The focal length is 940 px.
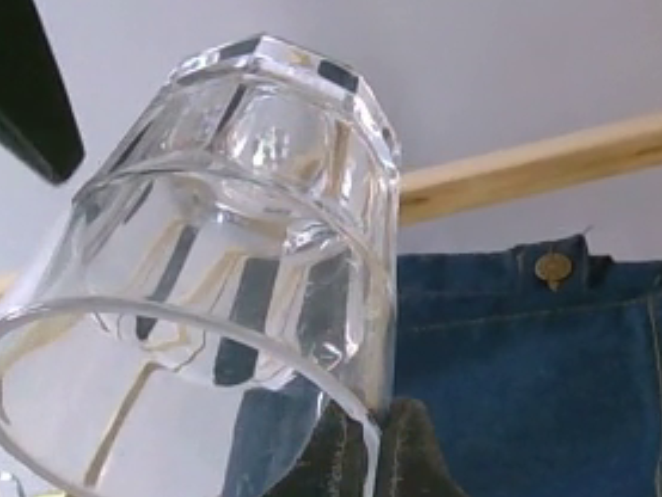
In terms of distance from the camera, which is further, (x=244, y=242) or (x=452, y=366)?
(x=452, y=366)

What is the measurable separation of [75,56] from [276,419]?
54.3 cm

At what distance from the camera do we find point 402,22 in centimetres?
62.1

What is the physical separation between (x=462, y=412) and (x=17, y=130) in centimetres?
31.2

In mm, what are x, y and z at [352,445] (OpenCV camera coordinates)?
(3, 25, 117)

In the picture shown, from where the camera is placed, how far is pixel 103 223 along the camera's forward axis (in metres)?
0.139

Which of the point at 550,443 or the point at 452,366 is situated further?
the point at 452,366

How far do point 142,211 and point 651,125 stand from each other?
360mm

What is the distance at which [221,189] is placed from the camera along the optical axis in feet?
0.483

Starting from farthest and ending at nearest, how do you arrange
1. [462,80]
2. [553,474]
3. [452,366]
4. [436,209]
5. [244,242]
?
[462,80], [452,366], [436,209], [553,474], [244,242]

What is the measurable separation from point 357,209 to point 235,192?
0.065 feet

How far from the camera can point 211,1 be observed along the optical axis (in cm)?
63.6

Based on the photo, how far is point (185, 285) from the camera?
129 mm

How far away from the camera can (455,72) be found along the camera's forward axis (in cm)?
62.5

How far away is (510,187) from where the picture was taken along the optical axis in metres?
0.451

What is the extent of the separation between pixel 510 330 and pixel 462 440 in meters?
0.074

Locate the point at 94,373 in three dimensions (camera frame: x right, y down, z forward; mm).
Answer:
(-39, 21, 158)

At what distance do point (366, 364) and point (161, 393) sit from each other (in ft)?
0.156

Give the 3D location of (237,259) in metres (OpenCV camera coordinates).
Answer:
(-0.013, 0.002, 0.136)

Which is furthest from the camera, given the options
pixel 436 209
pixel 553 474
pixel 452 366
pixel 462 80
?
pixel 462 80

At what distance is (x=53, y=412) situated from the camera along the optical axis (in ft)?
0.496

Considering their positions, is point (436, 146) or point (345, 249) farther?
point (436, 146)

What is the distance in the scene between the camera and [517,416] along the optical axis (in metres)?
0.454
